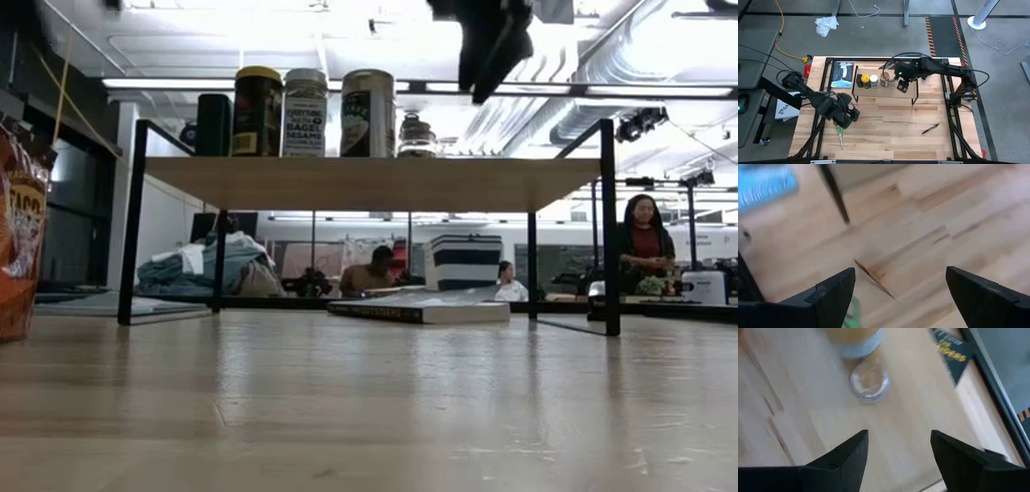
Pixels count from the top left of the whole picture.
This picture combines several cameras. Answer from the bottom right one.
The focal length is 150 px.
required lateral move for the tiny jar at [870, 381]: left
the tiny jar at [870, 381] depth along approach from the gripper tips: 10 cm
